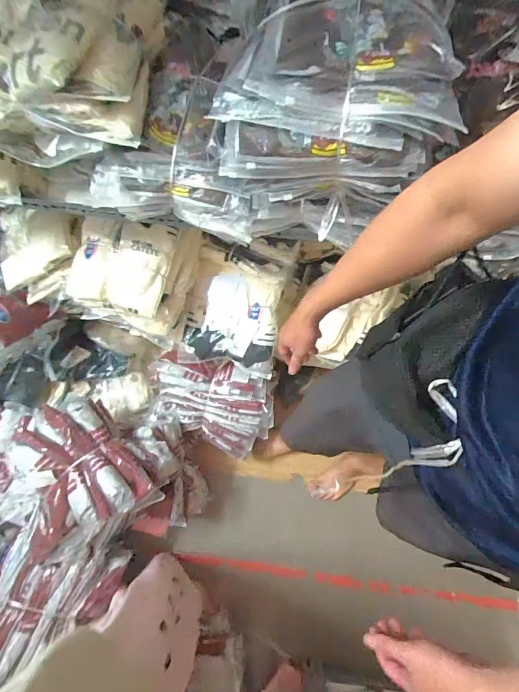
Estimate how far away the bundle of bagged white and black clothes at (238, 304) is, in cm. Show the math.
Edge pixels: (256, 240), (225, 357)
True span ≈ 34.1 cm
Apparent span = √((256 − 225)² + (357 − 240)²) = 121 px
Focal length ≈ 380 px
Depth = focal length × true span / apparent span = 380 × 34.1 / 121 = 107.1 cm
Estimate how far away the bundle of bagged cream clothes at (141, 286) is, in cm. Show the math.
Edge pixels: (74, 257), (191, 288)
True span ≈ 30.5 cm
Apparent span = √((191 − 74)² + (288 − 257)²) = 121 px
Depth = focal length × true span / apparent span = 380 × 30.5 / 121 = 95.8 cm
